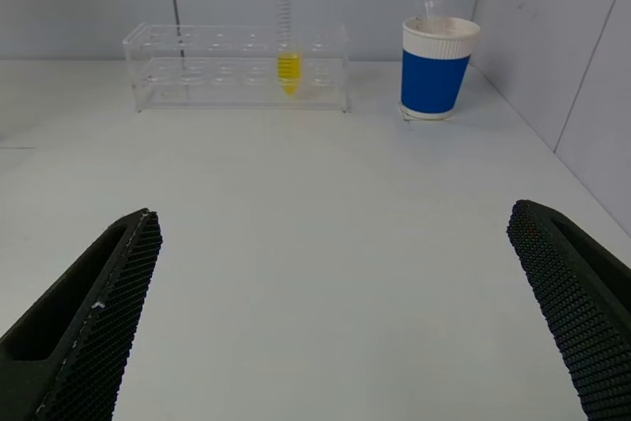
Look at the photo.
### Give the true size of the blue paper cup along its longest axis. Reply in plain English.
The longest visible dimension of the blue paper cup is 11.0cm.

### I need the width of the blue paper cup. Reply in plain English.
The width of the blue paper cup is 6.3cm.

